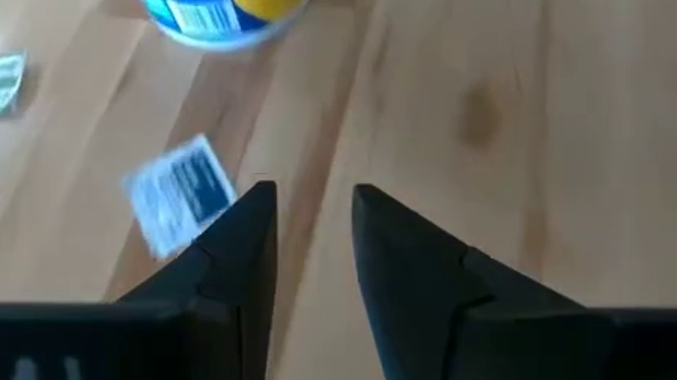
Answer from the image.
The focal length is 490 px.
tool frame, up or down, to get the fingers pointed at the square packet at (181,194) down
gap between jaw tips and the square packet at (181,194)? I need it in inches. 6.2
